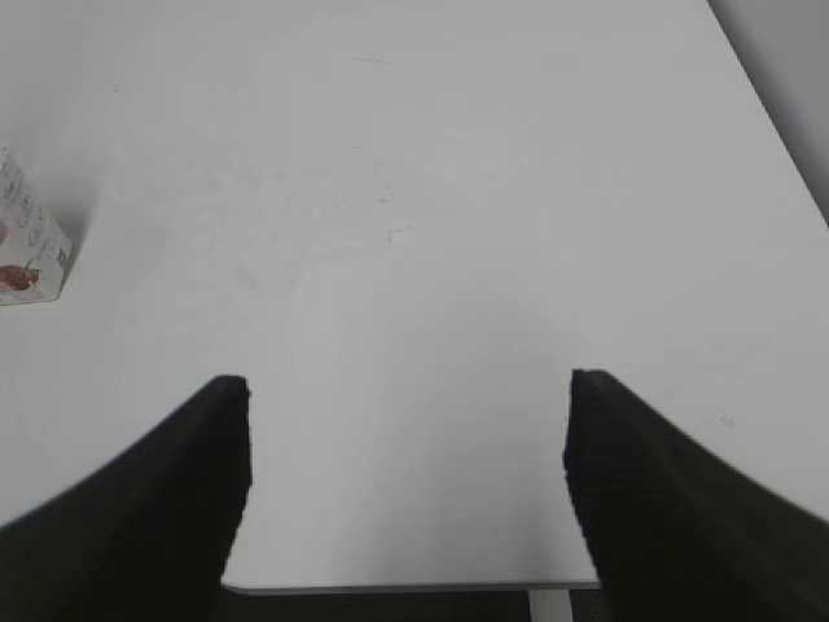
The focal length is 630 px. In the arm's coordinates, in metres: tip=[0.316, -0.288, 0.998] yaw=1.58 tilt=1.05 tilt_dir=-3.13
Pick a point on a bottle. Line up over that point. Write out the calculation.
Bottle: pixel (29, 248)
Going straight down, the gripper lands at: (411, 616)
Gap right in the picture ≈ -0.225 m
Gap up in the picture ≈ 0.198 m
Picture right, in the arm's axes = (cos(yaw), sin(yaw)) = (cos(1.58), sin(1.58)) = (-0.009, 1.000)
Picture up, in the arm's axes = (-sin(yaw), cos(yaw)) = (-1.000, -0.009)
Move = gap right × picture right + gap up × picture up = -0.225 × (-0.009, 1.000) + 0.198 × (-1.000, -0.009) = (-0.196, -0.227) m
New position = tip + move = (0.316, -0.288) + (-0.196, -0.227) = (0.120, -0.515) m
Length of the move = √((-0.196)² + (-0.227)²) = 0.300 m
Lined up before moving (within 0.02 m)? 0.300 ≥ 0.02, so no
